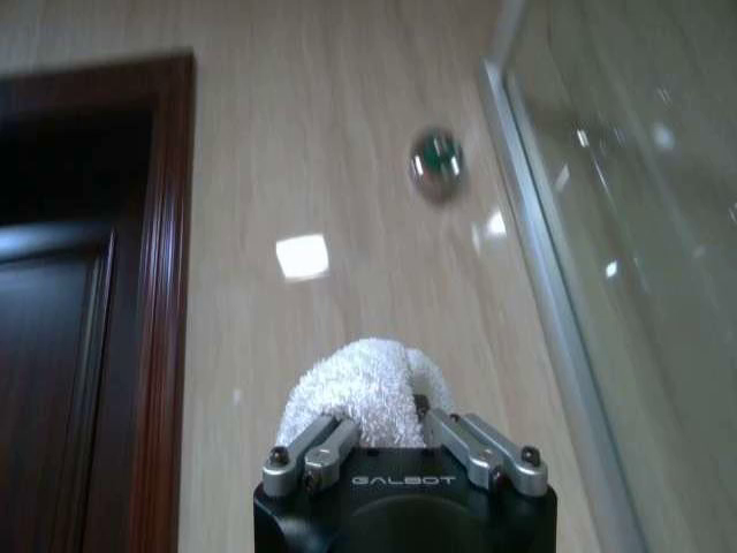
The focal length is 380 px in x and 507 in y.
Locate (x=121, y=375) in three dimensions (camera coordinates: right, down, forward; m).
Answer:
(-0.391, 0.106, 0.580)

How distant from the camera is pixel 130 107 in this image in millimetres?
658

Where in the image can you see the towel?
(357,386)

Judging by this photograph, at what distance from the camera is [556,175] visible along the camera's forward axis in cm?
56.5

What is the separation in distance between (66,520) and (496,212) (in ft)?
2.31

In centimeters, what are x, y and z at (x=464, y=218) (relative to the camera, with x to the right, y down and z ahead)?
(14.7, -7.9, 60.0)

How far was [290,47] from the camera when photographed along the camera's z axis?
0.73 meters

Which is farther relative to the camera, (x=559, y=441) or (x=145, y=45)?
(x=145, y=45)

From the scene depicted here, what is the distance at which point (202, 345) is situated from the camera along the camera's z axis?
53.4cm

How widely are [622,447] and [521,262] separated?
0.741 feet

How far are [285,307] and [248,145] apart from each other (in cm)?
24.4

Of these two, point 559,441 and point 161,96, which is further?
point 161,96

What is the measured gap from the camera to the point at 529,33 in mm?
578

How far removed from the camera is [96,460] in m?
0.53

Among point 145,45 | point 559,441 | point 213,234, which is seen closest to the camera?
point 559,441

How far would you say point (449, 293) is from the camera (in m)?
0.56

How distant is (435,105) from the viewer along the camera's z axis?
2.228 feet

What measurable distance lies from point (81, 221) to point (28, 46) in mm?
292
